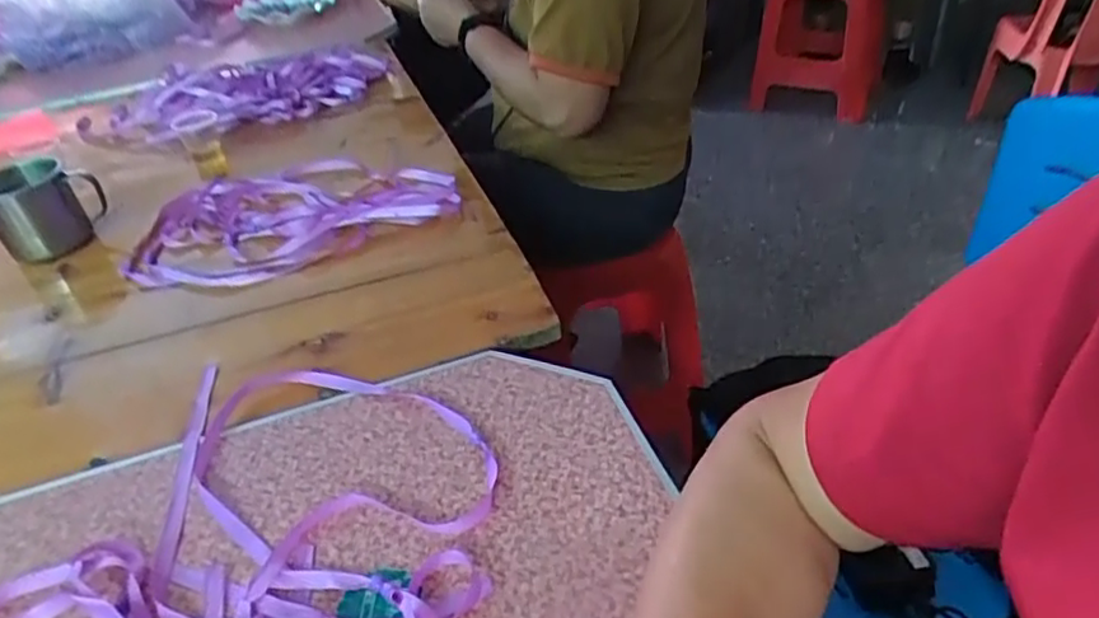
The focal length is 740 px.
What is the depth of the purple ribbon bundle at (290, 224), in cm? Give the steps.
Edge pixels: (123, 263), (461, 203)
True size ~ 36.0 cm
Apparent size = sqrt((461 - 123)**2 + (263 - 203)**2) = 343 px
Distance = focal length * true size / apparent size = 740 * 36.0 / 343 = 77.7 cm
